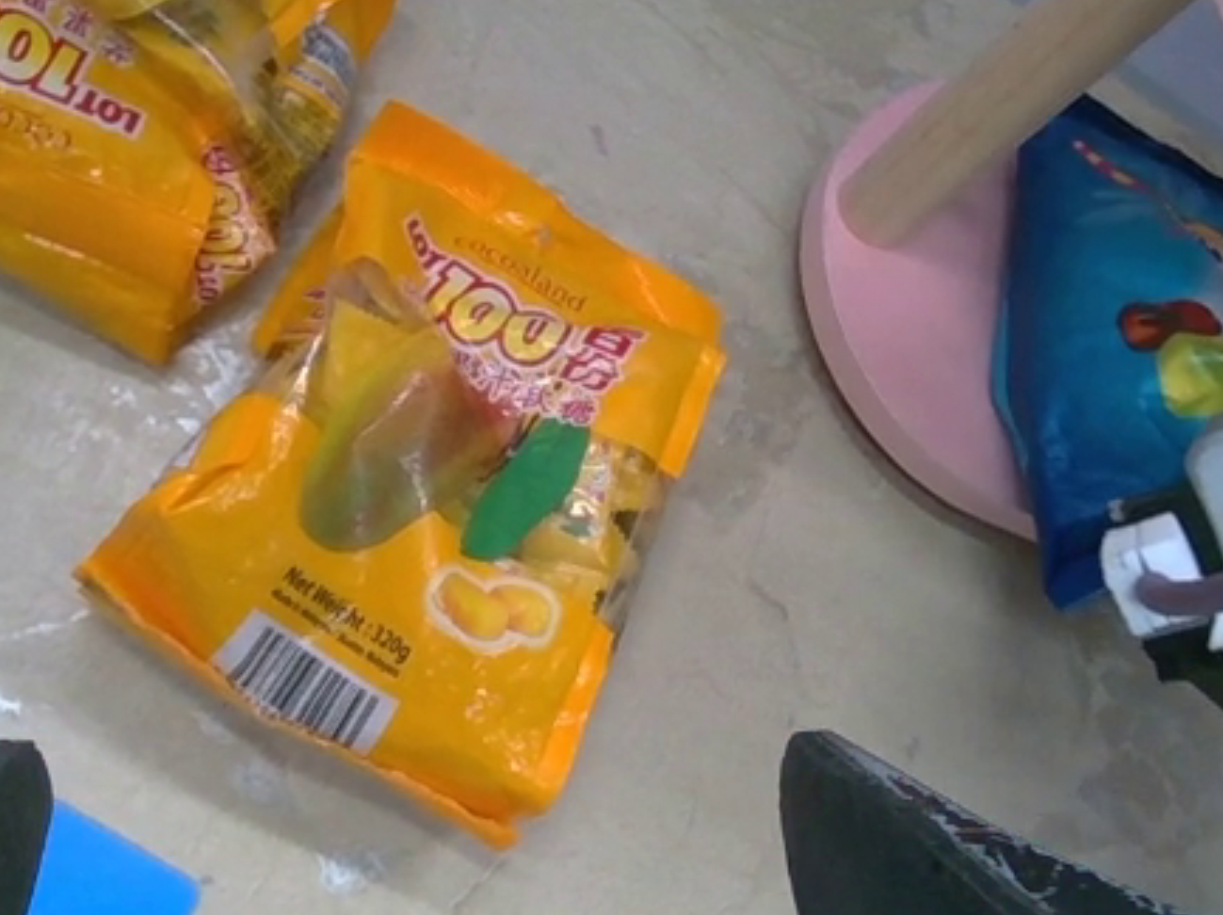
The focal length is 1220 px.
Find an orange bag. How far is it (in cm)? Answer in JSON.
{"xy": [374, 560], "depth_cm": 30.0}
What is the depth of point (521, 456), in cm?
32.7
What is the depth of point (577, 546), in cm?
32.1
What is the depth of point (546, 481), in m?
0.325
